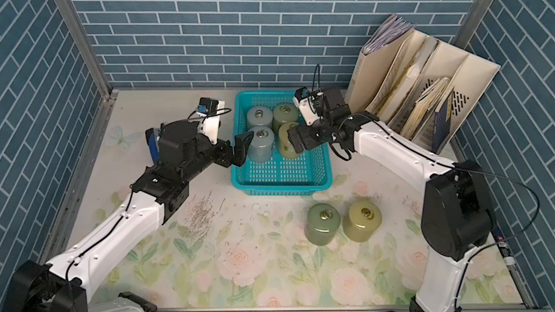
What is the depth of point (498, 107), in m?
0.954
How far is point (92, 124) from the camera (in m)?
1.192
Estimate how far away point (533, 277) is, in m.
0.837
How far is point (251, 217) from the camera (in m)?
0.930
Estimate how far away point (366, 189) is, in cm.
99.2
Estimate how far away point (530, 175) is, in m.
0.839
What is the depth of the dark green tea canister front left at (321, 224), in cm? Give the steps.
Endpoints: (306, 216), (336, 231)
Physical span ≈ 8.3 cm
Span in the image = √((336 − 306)² + (231 − 216)²) = 34 px
Focal length ≈ 340 px
Distance from the camera = focal length × physical span ÷ span in the image = 340 × 8.3 ÷ 34 = 83.0 cm
